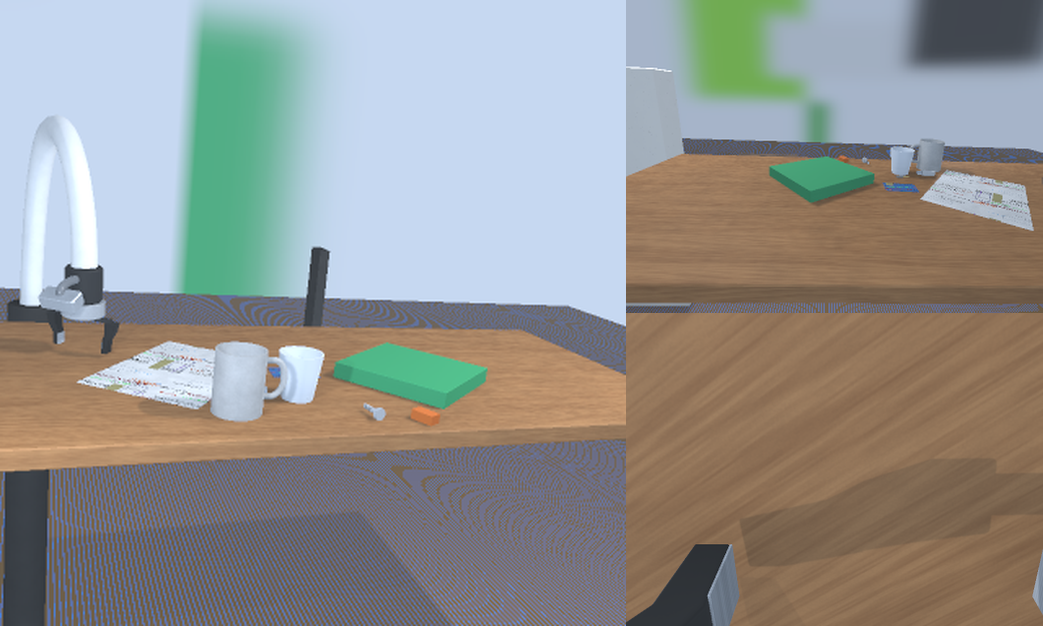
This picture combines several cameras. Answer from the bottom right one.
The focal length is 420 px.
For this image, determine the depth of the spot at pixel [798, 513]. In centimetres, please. 12.1
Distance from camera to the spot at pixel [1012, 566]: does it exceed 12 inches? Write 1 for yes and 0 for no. 0
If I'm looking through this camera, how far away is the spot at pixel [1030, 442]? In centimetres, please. 11.0
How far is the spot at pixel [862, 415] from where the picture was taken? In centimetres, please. 10.7
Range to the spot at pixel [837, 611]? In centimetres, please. 13.9
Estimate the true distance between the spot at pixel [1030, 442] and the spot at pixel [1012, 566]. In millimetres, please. 42
